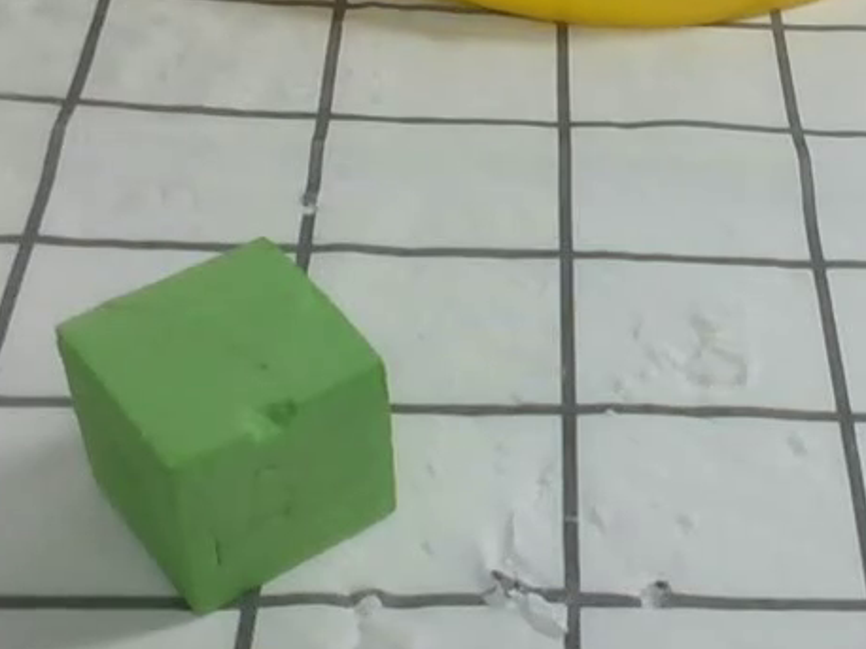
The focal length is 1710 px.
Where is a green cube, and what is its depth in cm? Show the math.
Location: (225, 371)
Opposite edges: (168, 279), (307, 558)
Span in the image = √((307 - 168)² + (558 - 279)²) = 312 px
True span ≈ 4.7 cm
Distance = focal length × true span / span in the image = 1710 × 4.7 / 312 = 25.8 cm
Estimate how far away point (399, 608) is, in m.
0.259
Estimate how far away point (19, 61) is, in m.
0.344
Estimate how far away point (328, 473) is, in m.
0.254
